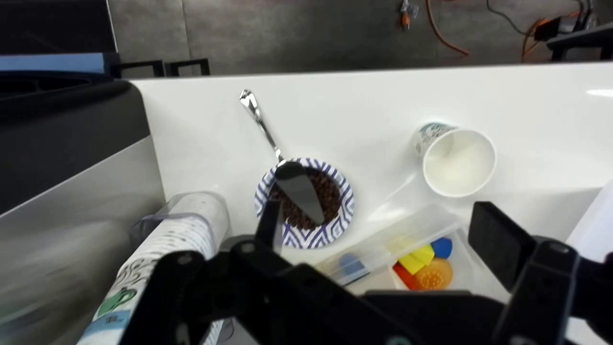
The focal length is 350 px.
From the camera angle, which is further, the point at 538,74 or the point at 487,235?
the point at 538,74

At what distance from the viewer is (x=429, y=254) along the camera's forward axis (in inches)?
22.08

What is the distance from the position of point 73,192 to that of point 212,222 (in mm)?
176

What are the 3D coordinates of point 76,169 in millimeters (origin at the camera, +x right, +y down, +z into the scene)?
(-246, -5, 372)

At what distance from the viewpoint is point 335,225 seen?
549 millimetres

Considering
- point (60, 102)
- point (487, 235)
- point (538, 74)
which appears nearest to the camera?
point (487, 235)

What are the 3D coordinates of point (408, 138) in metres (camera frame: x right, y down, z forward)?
(0.149, -0.053, 0.527)

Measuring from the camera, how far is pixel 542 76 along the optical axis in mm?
494

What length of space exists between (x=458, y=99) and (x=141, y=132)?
18.07 inches

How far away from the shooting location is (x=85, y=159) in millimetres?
389

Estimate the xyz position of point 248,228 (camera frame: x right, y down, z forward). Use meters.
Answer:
(-0.101, 0.092, 0.588)

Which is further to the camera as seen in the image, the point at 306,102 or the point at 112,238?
the point at 306,102

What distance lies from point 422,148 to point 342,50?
0.96 meters

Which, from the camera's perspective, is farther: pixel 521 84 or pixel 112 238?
pixel 521 84

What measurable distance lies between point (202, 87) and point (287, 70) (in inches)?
35.48

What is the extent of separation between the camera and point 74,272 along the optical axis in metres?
0.39

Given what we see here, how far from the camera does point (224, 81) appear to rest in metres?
0.51

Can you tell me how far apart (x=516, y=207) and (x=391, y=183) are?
20.6 centimetres

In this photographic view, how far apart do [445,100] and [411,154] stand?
0.298 feet

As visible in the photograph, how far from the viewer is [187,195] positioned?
0.56 m

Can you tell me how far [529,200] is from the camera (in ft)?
1.83

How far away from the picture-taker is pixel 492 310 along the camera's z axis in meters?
0.09

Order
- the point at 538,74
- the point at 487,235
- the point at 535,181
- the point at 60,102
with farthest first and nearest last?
1. the point at 535,181
2. the point at 538,74
3. the point at 60,102
4. the point at 487,235
